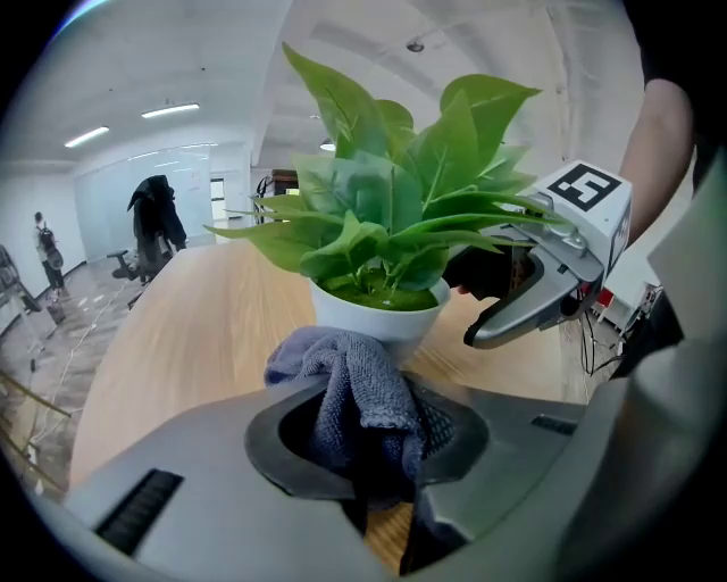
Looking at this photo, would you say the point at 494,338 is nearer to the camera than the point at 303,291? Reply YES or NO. YES
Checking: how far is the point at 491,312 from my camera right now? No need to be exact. 103 mm
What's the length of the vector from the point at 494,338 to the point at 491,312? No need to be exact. 19 mm
